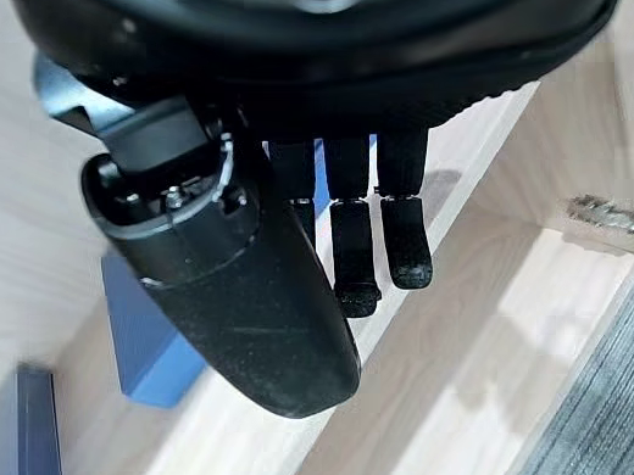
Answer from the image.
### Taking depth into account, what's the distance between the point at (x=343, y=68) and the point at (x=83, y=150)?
368 millimetres.

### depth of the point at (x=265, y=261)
61 millimetres.

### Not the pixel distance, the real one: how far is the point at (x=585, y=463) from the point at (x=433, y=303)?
231 millimetres.

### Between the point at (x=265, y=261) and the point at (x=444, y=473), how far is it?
485 millimetres.

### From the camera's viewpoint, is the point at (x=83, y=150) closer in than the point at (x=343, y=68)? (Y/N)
N.

